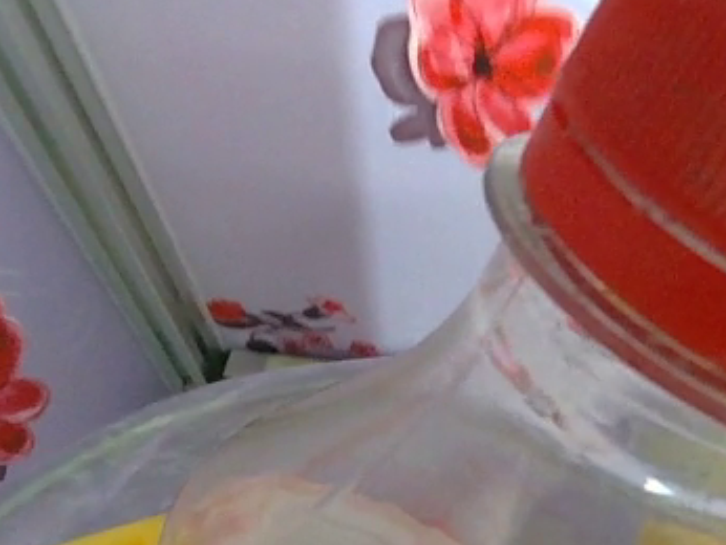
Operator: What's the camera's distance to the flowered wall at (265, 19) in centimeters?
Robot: About 35.4 centimetres.
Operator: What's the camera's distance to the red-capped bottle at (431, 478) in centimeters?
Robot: About 6.9 centimetres.
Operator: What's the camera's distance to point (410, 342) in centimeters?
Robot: About 53.2 centimetres.
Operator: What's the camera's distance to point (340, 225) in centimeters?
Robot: About 45.4 centimetres.
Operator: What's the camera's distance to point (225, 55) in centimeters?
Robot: About 37.4 centimetres.
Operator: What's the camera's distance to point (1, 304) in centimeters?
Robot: About 40.9 centimetres.
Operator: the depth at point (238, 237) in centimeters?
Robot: About 48.3 centimetres.
